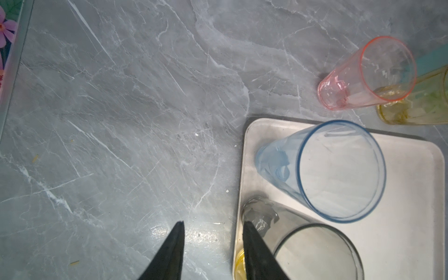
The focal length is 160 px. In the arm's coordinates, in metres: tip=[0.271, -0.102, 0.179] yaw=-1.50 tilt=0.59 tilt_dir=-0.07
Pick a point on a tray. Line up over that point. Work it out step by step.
Tray: at (397, 238)
Going straight down, the gripper lands at: (203, 186)
Offset right in the picture ≈ 0.352 m
Offset up in the picture ≈ -0.093 m
Picture right, in the arm's axes = (cos(yaw), sin(yaw)) = (cos(-1.50), sin(-1.50)) = (0.071, -0.997)
Picture up, in the arm's axes = (-sin(yaw), cos(yaw)) = (0.997, 0.071)
Move = offset right × picture right + offset up × picture up = 0.352 × (0.071, -0.997) + (-0.093) × (0.997, 0.071) = (-0.068, -0.358) m
Goal = tip + move = (0.271, -0.102) + (-0.068, -0.358) = (0.203, -0.460) m
Distance to move = √((-0.068)² + (-0.358)²) = 0.364 m
Already lined up (within 0.02 m)? 0.364 ≥ 0.02, so no
